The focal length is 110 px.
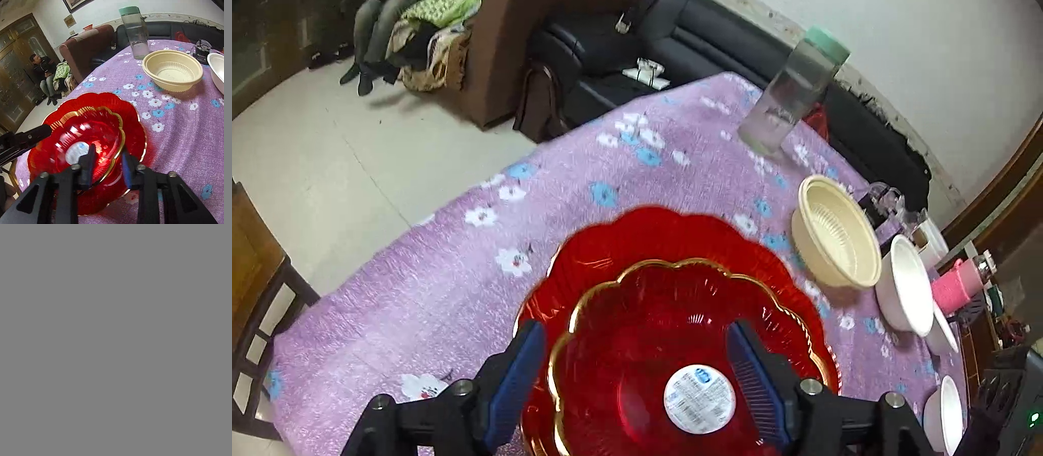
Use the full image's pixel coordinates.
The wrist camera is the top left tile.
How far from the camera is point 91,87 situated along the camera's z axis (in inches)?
11.53

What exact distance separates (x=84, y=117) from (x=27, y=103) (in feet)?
9.780

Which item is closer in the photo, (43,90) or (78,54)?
(78,54)

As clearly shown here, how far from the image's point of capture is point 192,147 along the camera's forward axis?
116 mm

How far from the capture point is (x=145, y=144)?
10.4 centimetres

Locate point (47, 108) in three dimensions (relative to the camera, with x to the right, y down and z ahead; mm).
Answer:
(-1363, -106, 1966)

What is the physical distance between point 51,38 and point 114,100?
335.5 centimetres

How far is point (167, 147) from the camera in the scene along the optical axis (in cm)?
13.1

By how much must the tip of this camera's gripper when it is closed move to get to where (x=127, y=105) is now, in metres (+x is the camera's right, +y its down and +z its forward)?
(0.028, -0.055, 0.025)

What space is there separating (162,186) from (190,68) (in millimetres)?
270

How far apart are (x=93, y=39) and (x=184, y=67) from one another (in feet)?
4.444

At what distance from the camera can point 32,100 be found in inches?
89.55

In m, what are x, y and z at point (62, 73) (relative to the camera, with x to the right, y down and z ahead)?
(-0.809, -0.654, 1.542)

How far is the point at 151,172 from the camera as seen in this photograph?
67 millimetres

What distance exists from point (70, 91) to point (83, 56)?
669 mm

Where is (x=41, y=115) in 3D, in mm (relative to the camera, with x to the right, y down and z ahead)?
(-1484, 46, 1881)

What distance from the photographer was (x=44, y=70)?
1.768 metres

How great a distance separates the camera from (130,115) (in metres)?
0.144

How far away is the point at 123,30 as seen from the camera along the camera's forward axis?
1191 mm

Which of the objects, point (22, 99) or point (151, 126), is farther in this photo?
point (22, 99)

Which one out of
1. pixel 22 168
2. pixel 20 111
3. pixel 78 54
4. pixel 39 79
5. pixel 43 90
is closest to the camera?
pixel 22 168

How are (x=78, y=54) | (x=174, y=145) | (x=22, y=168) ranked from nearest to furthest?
(x=174, y=145) → (x=22, y=168) → (x=78, y=54)

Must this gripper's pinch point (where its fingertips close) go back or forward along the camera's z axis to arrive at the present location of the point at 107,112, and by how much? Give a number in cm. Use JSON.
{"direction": "forward", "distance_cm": 4.3}

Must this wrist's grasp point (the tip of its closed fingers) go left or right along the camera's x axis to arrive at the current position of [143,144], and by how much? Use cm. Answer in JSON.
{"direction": "right", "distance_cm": 3.9}

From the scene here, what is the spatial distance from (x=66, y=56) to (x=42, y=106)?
1603mm

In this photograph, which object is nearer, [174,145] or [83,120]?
[174,145]

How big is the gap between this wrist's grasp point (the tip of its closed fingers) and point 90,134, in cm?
6.5
